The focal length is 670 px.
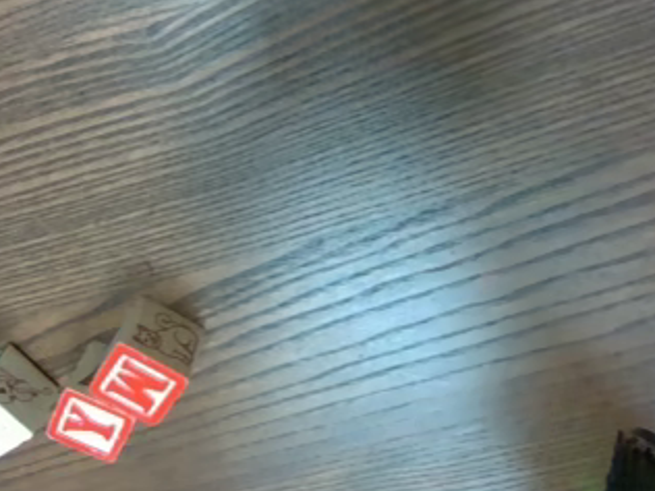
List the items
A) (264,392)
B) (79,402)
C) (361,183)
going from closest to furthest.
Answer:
(361,183)
(79,402)
(264,392)

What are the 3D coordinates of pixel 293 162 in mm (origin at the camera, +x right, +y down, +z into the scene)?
(-12, -29, 233)

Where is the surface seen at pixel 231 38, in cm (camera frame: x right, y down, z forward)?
(-3.1, -6.7, 21.1)

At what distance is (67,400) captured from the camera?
255 mm

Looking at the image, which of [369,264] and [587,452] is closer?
[369,264]

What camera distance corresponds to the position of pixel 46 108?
0.226 meters

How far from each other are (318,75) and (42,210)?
0.385 feet

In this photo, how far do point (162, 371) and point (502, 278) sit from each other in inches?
5.08

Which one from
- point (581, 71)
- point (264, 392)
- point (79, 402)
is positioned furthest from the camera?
point (264, 392)

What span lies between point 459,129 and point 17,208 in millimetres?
165

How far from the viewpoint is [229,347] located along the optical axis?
276 millimetres

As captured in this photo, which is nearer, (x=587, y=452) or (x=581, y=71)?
(x=581, y=71)

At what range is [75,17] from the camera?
0.688 feet

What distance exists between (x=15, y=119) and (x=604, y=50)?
19.6 centimetres

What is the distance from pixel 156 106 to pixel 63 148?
40mm

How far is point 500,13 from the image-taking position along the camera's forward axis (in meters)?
0.204

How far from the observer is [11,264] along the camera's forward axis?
0.855 feet

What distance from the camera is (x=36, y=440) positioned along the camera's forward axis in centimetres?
31.2

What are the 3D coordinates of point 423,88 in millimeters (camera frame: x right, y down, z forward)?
(30, -51, 217)

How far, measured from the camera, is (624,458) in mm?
95

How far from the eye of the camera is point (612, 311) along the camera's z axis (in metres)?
0.257

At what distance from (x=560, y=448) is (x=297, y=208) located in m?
0.155

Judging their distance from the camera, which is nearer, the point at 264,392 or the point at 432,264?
the point at 432,264
